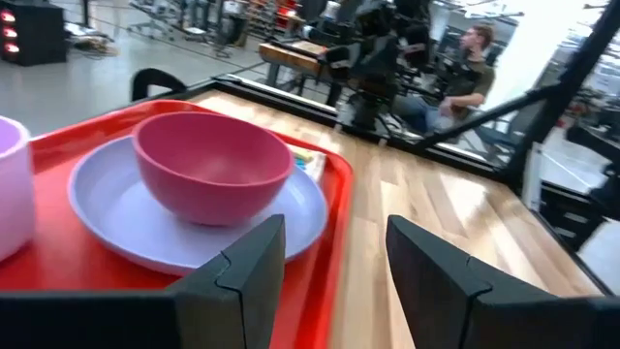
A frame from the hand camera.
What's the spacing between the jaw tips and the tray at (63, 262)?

24.8 centimeters

